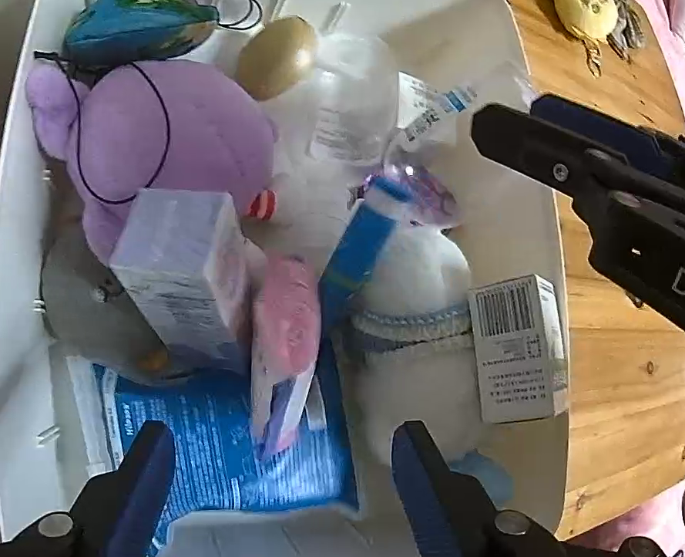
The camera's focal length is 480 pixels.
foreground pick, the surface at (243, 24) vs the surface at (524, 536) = surface at (524, 536)
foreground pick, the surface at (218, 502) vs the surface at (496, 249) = surface at (218, 502)
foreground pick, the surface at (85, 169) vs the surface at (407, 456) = surface at (407, 456)
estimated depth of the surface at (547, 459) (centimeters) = 19.0
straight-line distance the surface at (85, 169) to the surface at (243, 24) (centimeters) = 13.6
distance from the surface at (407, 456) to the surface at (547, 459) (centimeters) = 12.1
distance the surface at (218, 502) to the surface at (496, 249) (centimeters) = 17.5
